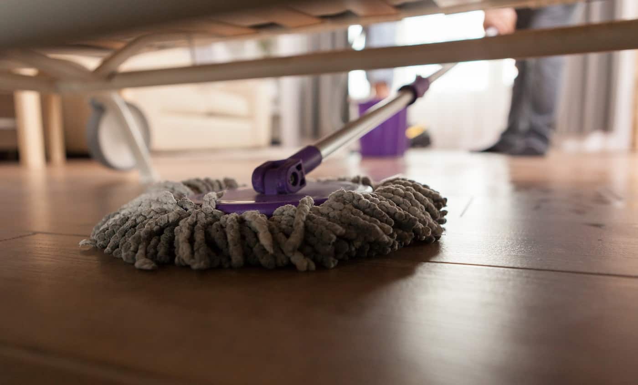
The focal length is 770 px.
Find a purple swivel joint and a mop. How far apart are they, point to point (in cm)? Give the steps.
Purple swivel joint: at (285, 172), depth ≈ 76.7 cm
Mop: at (279, 210), depth ≈ 67.9 cm
Difference across the image ≈ 3.6 cm
Depth difference = 76.7 - 67.9 = 8.8 cm
Distance = √(difference across the image² + depth difference²) = √(3.6² + 8.8²) = 9.5 cm
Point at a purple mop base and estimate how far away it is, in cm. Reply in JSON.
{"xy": [280, 199], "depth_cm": 74.5}
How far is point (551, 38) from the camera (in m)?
0.792
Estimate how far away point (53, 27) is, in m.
0.638
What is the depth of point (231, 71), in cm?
96.3
